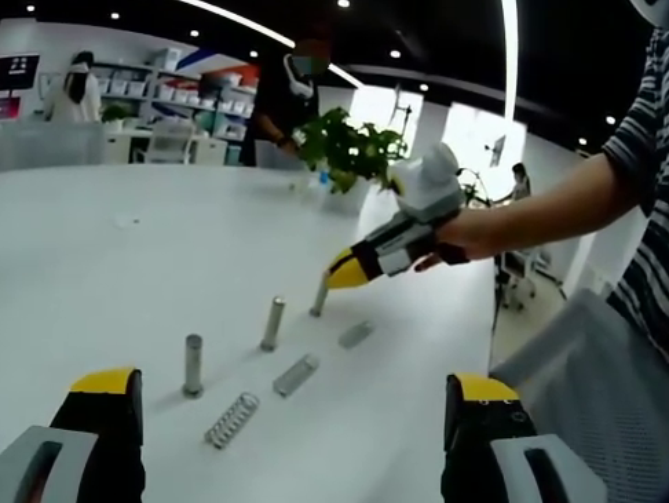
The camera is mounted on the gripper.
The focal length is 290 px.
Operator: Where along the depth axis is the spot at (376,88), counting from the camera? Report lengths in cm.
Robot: ~487 cm
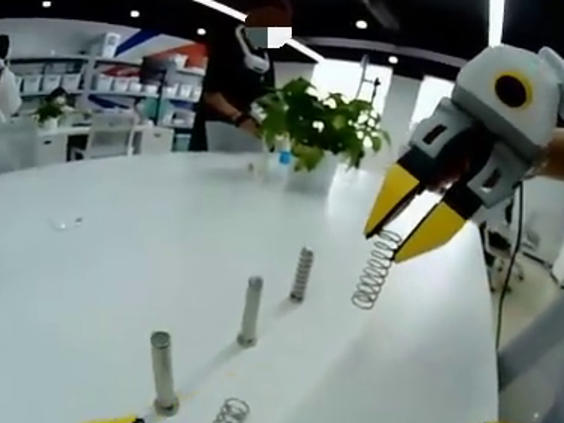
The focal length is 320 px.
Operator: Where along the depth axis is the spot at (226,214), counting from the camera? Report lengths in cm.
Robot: ~57 cm
